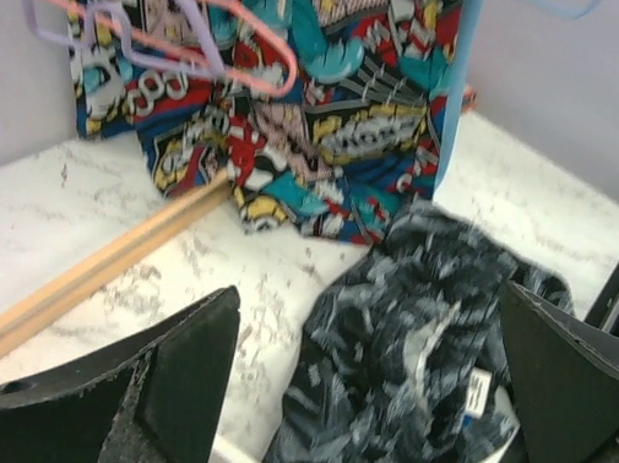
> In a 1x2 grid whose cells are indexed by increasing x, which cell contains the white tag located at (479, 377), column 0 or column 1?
column 1
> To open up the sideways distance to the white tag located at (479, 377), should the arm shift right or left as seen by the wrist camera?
left
